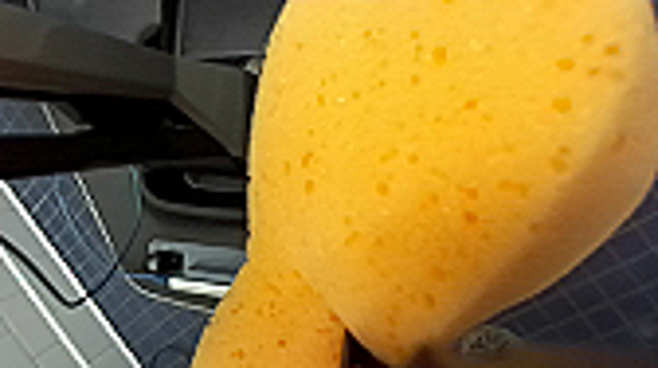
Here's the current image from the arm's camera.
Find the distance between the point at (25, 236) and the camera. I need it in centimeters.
87.1 cm
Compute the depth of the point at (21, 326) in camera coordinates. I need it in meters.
0.829 m
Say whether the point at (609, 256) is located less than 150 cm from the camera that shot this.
yes
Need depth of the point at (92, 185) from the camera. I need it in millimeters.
474 mm
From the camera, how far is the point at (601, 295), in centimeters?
63.2 cm
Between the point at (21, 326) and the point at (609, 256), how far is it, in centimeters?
129.0 cm
